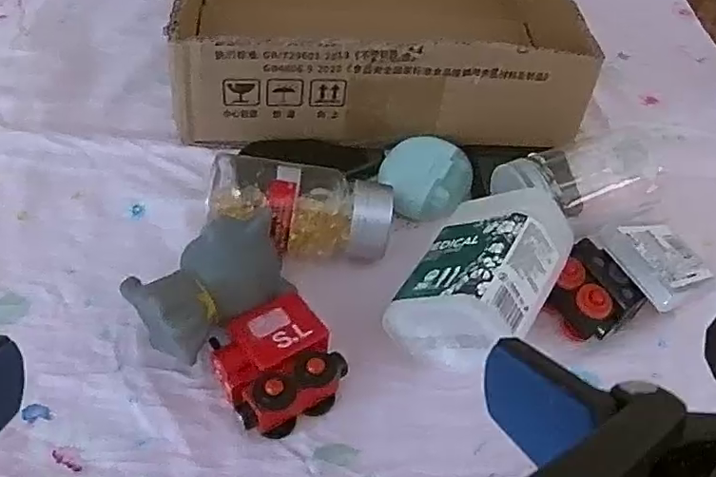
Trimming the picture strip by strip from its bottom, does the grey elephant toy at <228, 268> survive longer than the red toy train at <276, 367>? Yes.
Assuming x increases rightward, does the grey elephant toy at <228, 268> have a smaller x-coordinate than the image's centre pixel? Yes.
